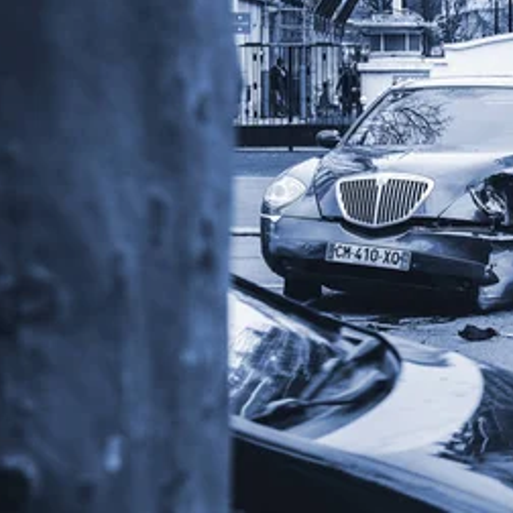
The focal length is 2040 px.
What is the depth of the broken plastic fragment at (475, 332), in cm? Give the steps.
Edges: (457, 332), (498, 333)
True size ≈ 24.5 cm
Size in pixels = √((498 − 457)² + (333 − 332)²) = 41 px
Distance = focal length × true size ÷ size in pixels = 2040 × 24.5 ÷ 41 = 1219.0 cm
